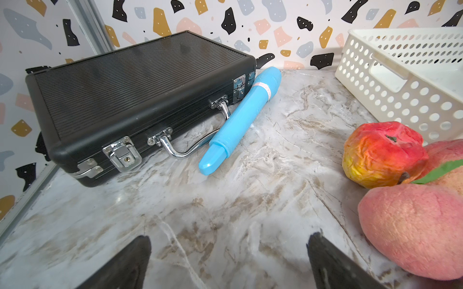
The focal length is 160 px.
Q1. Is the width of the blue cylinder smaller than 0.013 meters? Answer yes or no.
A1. no

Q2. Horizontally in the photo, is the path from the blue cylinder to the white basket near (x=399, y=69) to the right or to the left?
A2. right

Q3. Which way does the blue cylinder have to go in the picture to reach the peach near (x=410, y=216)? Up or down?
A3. down

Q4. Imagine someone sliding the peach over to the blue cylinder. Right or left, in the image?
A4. left

